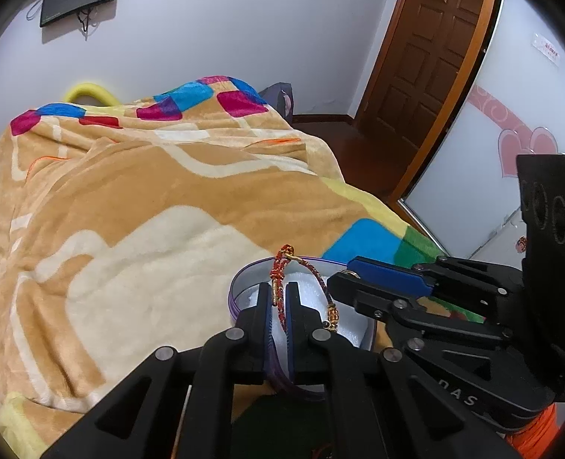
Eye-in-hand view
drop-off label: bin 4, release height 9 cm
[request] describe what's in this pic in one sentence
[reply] A black gripper is at a red and gold braided cord over a white round container with a purple rim, with a tan, colourfully patterned blanket behind it and a brown door in the background.
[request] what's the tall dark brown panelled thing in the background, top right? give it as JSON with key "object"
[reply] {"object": "door"}
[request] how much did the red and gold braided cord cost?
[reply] I can't tell its price from the photo.
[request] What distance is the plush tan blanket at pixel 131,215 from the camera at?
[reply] 173 mm
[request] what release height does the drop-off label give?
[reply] The release height is 9 cm.
